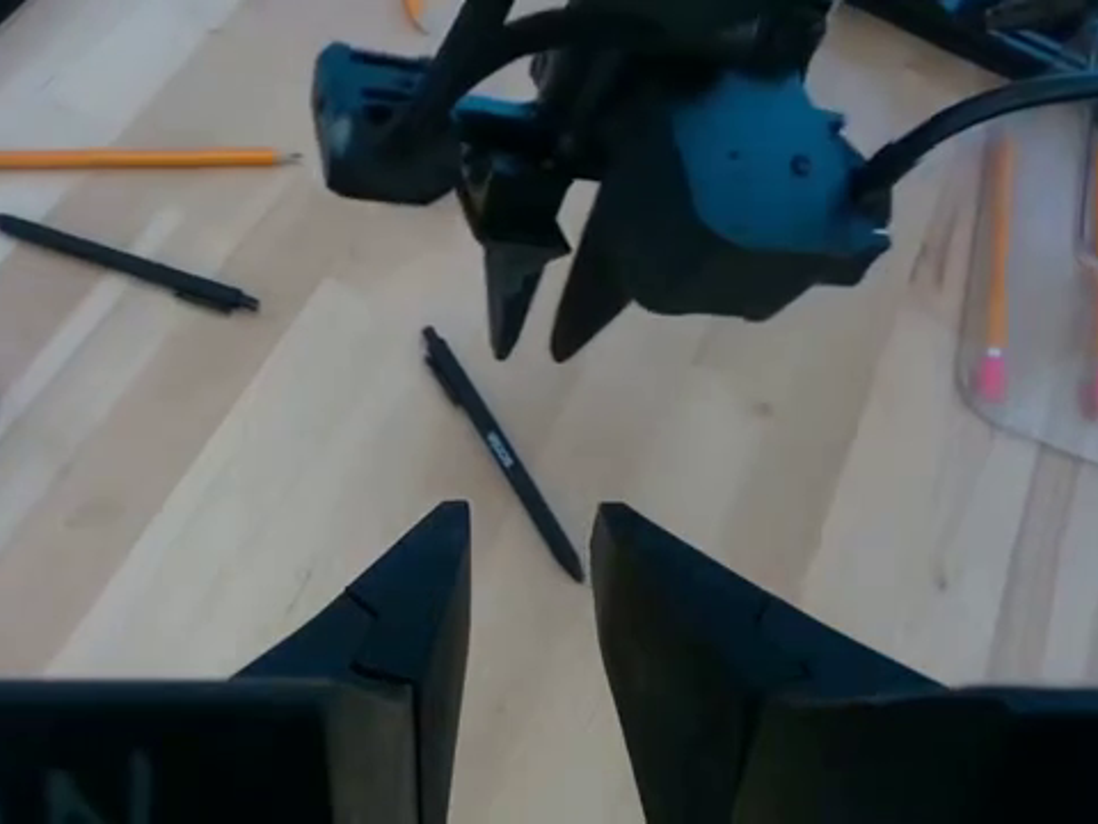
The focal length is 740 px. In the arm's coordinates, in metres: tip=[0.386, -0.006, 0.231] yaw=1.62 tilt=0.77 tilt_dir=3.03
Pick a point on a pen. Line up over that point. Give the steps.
Pen: at (502, 449)
Going straight down, the gripper lands at: (410, 673)
Error right in the picture ≈ 0.041 m
Error up in the picture ≈ 0.101 m
Picture right, in the arm's axes = (cos(yaw), sin(yaw)) = (cos(1.62), sin(1.62)) = (-0.049, 0.999)
Picture up, in the arm's axes = (-sin(yaw), cos(yaw)) = (-0.999, -0.049)
Move = error right × picture right + error up × picture up = 0.041 × (-0.049, 0.999) + 0.101 × (-0.999, -0.049) = (-0.103, 0.036) m
Goal = tip + move = (0.386, -0.006) + (-0.103, 0.036) = (0.283, 0.030) m
Distance to move = √((-0.103)² + 0.036²) = 0.109 m
Lined up already (within 0.02 m)? 0.109 ≥ 0.02, so no
